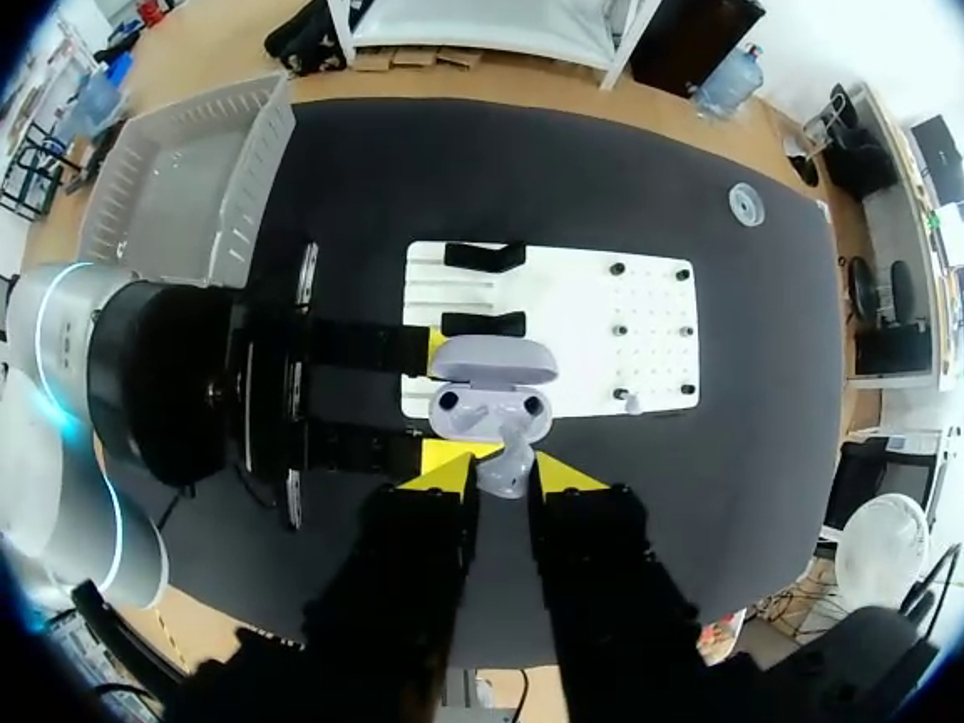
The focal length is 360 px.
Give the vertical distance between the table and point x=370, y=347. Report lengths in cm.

16.8 cm

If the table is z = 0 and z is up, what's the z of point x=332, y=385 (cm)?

0.0 cm

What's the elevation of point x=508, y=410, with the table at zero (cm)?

17.7 cm

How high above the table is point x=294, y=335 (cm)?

17.7 cm

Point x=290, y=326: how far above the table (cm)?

17.8 cm

